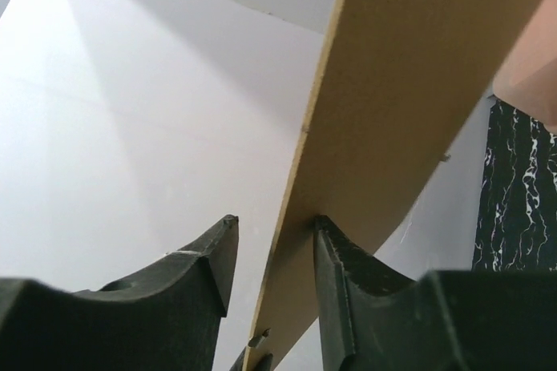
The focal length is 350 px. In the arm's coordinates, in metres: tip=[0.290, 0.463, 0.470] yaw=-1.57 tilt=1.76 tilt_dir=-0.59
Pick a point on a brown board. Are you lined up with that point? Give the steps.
Brown board: at (367, 110)
Spot straight below the gripper: (297, 231)
Gap right in the image: about 0.057 m
Gap up in the image: about -0.013 m (measured parallel to the ground, though from here the point appears above the landing spot)
Image right, in the arm's axes = (cos(yaw), sin(yaw)) = (cos(-1.57), sin(-1.57)) = (0.001, -1.000)
Image up, in the arm's axes = (-sin(yaw), cos(yaw)) = (1.000, 0.001)
Move = gap right * image right + gap up * image up = 0.057 * (0.001, -1.000) + (-0.013) * (1.000, 0.001) = (-0.013, -0.057) m
Target = tip + move = (0.290, 0.463) + (-0.013, -0.057) = (0.277, 0.406) m
Distance to move = sqrt((-0.013)^2 + (-0.057)^2) = 0.058 m
Lined up (within 0.02 m)? 0.058 >= 0.02, so no
